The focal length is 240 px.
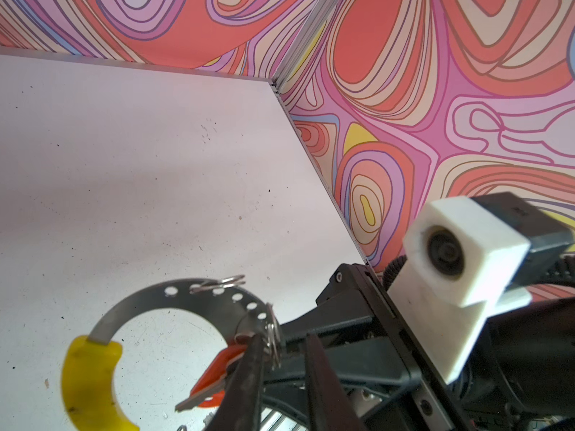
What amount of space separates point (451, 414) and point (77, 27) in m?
0.723

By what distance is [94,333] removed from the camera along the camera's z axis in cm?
8.5

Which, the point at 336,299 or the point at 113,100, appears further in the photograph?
the point at 113,100

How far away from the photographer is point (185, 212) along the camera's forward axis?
470mm

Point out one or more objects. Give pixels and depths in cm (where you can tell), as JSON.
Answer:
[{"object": "keyring", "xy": [199, 299]}, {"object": "split rings", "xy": [272, 335]}, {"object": "red-tagged key", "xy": [218, 373], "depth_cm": 10.5}]

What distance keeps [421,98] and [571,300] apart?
1.817ft

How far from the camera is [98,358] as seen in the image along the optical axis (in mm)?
89

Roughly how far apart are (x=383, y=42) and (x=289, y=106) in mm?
351

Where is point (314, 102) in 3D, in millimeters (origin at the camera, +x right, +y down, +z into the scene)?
(87, -346, 786)

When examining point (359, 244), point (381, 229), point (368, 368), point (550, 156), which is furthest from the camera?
point (359, 244)

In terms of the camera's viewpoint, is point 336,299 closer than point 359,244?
Yes

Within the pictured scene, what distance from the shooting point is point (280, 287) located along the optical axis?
0.522m

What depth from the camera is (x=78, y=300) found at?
0.336m

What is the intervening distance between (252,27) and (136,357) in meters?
0.739

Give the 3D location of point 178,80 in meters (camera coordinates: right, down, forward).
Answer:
(-0.271, -0.314, 0.589)

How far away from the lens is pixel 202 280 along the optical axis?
84mm

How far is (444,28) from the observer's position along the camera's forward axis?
51.2cm

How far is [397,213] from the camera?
683 millimetres
